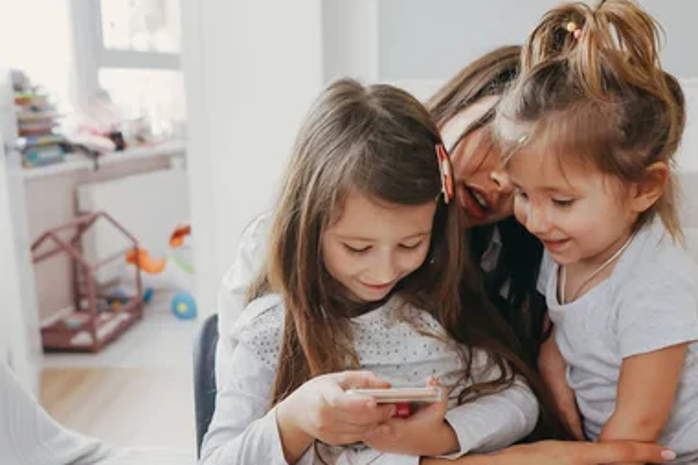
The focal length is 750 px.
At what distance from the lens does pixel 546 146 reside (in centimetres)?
91

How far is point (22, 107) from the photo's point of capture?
3.46 metres

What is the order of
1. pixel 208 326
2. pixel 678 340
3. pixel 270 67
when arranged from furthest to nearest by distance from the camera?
1. pixel 270 67
2. pixel 208 326
3. pixel 678 340

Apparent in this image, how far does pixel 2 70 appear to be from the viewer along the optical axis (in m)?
2.76

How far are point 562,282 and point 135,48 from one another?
383 cm

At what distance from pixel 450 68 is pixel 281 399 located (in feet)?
8.50

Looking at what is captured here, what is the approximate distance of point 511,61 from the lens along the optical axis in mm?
1129

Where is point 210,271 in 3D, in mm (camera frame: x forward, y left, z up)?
(3303, 590, -167)

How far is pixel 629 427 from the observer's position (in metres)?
0.90

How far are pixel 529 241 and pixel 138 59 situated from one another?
3.70 m

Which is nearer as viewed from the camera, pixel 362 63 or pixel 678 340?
pixel 678 340

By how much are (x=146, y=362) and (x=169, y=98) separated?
6.71 ft

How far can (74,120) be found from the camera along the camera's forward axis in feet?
13.2

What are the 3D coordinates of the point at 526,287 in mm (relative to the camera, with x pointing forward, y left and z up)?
(1140, -275, -85)

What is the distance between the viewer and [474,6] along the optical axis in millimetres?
3218

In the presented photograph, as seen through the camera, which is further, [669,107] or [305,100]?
[305,100]

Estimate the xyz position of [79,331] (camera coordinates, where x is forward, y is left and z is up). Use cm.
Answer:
(366, 125, -47)

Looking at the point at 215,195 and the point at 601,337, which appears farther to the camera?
the point at 215,195

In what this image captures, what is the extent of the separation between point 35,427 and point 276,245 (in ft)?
2.50

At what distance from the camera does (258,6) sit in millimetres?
3124

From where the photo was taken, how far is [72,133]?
3885mm

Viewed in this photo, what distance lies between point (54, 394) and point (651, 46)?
9.21 feet

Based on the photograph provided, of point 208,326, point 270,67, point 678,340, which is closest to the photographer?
point 678,340
